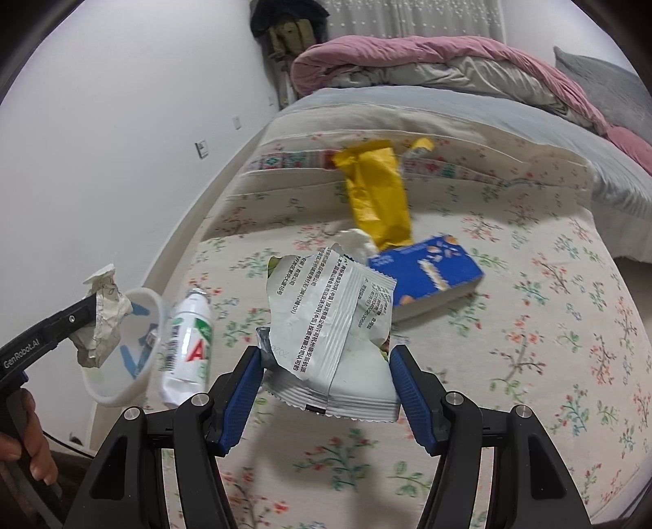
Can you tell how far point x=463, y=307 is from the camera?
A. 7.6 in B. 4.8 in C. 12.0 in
A.
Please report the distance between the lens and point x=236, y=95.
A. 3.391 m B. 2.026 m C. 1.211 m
C.
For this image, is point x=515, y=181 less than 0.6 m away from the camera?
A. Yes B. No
A.
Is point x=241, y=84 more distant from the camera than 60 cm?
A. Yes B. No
A.
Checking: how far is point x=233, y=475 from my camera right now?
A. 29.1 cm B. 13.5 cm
B.
